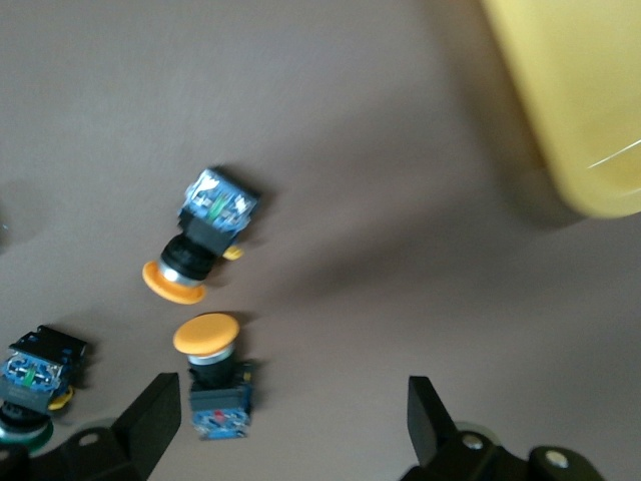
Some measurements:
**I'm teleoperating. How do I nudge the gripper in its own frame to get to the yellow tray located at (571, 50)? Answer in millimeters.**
Move the gripper 150 mm to the right, 160 mm up and 68 mm forward.

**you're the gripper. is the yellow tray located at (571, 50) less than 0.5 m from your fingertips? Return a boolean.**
true

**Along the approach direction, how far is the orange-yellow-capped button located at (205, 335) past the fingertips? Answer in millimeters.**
That'd be 77 mm.

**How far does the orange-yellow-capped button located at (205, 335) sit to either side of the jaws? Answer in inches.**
Around 2.4 in to the left.

